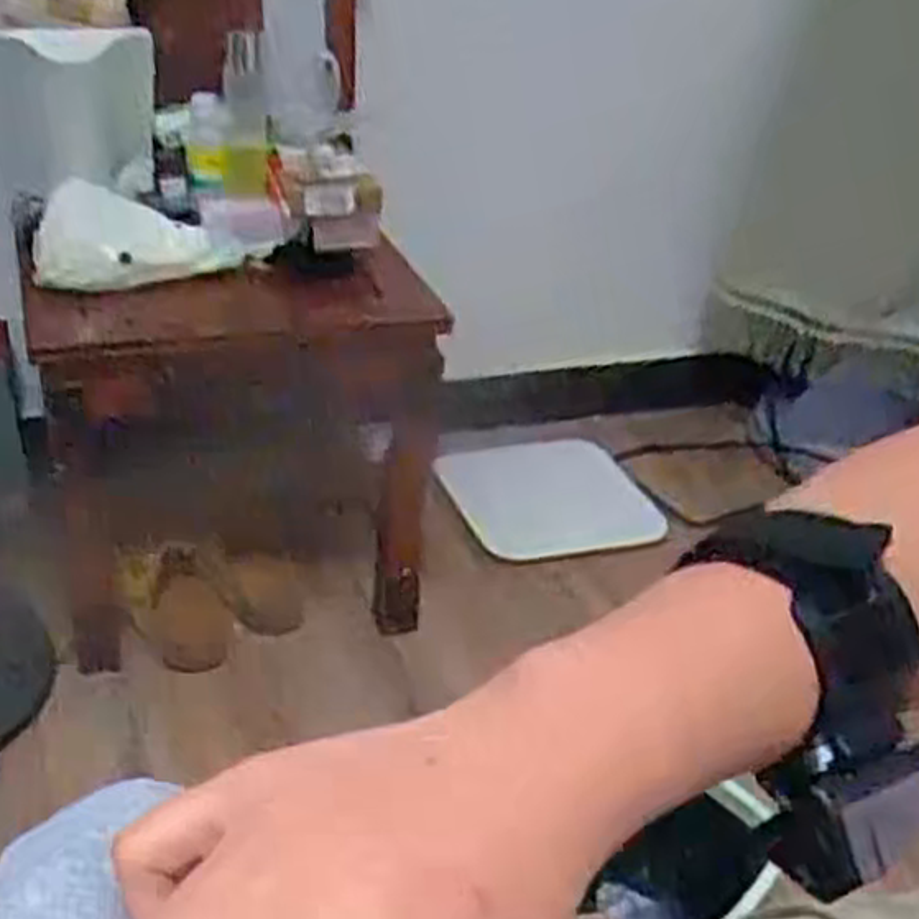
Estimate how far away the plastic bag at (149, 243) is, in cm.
129.3
